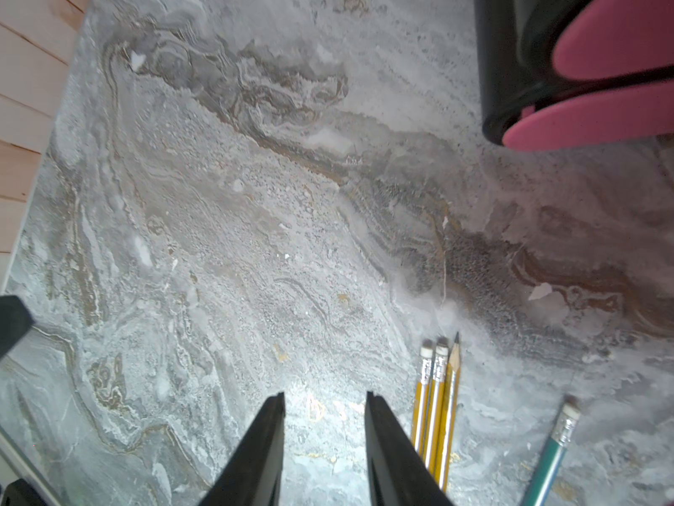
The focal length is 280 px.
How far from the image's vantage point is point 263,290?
0.710 feet

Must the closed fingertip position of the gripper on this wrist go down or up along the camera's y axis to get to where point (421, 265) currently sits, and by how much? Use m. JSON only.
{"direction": "up", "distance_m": 0.042}

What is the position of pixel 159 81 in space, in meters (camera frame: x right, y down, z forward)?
(-0.173, -0.155, 0.266)

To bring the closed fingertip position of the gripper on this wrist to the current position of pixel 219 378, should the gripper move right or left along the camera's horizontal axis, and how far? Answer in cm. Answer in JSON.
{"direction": "left", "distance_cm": 9.1}

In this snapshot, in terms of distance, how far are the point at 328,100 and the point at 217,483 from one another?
21.6cm

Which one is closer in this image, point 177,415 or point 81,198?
point 177,415

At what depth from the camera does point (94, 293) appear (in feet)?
0.89

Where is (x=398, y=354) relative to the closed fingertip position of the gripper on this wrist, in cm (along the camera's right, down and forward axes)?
(4.2, 1.1, 8.9)

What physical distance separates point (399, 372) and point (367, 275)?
0.06m

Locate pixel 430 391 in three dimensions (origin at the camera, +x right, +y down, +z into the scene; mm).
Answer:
(56, 78, 174)

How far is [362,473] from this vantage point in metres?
0.19

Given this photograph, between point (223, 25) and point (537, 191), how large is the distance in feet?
0.92

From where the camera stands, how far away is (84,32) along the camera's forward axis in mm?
308

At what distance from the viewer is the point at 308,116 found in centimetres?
21.5

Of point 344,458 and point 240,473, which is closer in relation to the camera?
point 240,473

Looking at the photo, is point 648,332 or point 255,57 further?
point 255,57

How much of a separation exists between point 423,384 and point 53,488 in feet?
1.22

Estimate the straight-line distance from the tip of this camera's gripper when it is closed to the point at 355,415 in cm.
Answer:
10.8

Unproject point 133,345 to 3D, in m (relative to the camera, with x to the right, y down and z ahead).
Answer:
(-0.186, 0.079, 0.251)

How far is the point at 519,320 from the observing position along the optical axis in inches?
6.56

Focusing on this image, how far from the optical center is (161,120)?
0.26 metres

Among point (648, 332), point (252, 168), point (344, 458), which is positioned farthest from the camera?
point (252, 168)

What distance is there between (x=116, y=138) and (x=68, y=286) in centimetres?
15.2

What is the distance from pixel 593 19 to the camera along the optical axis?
0.08 metres

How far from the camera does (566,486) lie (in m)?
0.15

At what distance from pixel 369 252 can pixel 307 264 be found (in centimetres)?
4.6

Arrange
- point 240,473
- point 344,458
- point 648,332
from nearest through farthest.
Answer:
point 240,473 < point 648,332 < point 344,458
